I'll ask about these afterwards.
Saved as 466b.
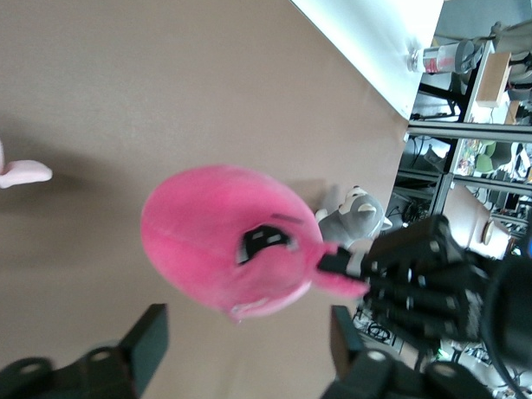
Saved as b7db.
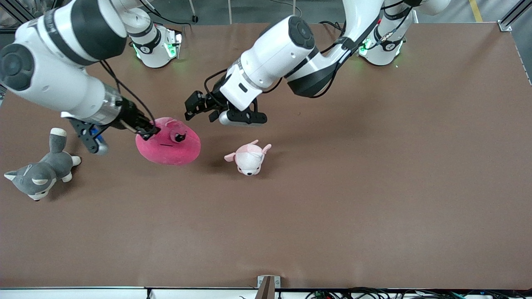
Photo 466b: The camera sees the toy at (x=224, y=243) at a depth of 321 mm.
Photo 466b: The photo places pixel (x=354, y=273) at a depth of 294 mm.
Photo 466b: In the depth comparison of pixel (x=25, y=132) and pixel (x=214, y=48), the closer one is pixel (x=25, y=132).
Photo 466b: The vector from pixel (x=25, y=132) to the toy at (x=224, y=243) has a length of 295 mm.
